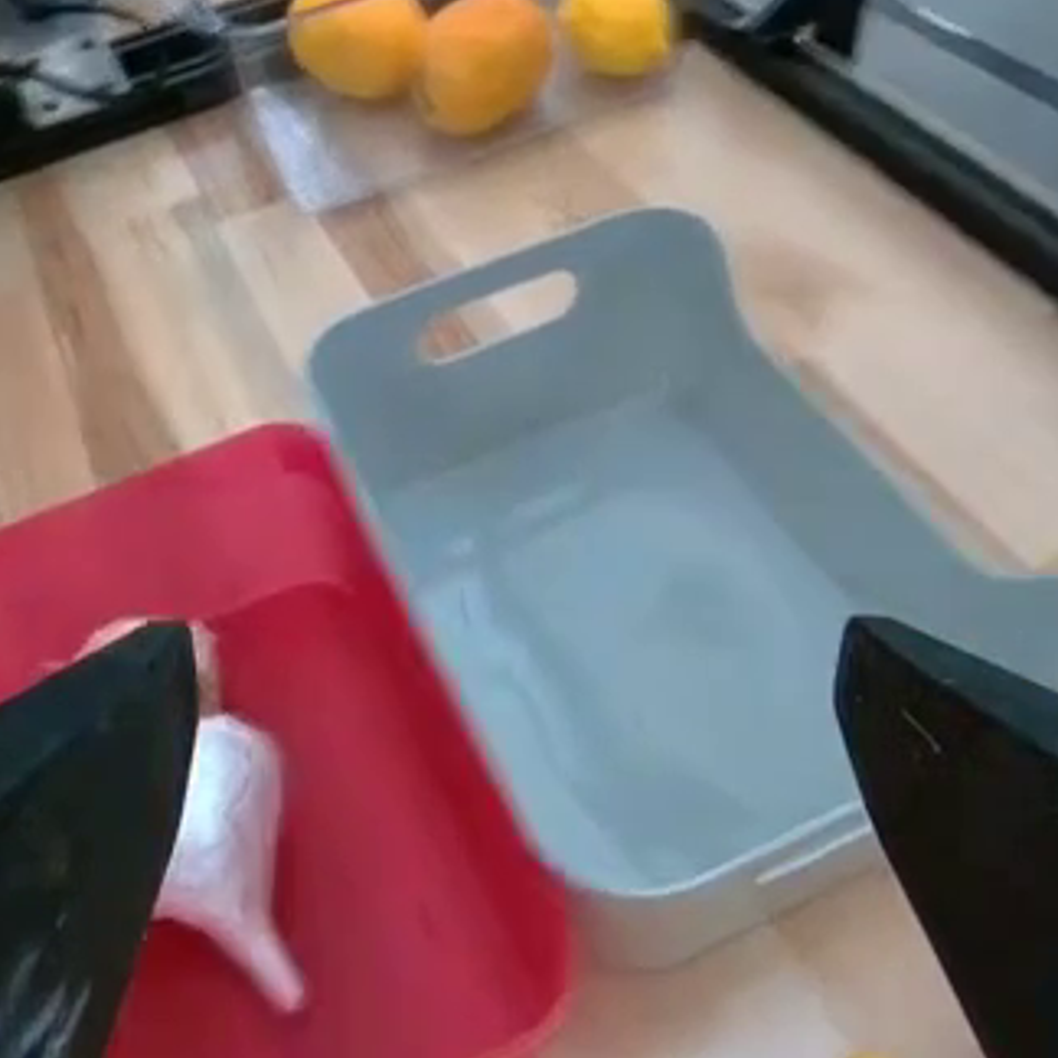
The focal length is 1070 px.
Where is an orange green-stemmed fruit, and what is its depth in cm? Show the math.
Location: (360, 21)
Edge pixels: (288, 37), (422, 37)
Apparent size = 422 - 288 = 134 px
Physical size ≈ 6.5 cm
Depth = focal length × physical size / apparent size = 1070 × 6.5 / 134 = 51.9 cm
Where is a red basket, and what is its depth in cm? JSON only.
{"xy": [217, 543], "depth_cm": 33.3}
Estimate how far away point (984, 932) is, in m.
0.083
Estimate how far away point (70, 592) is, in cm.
32.2
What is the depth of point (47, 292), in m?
0.481
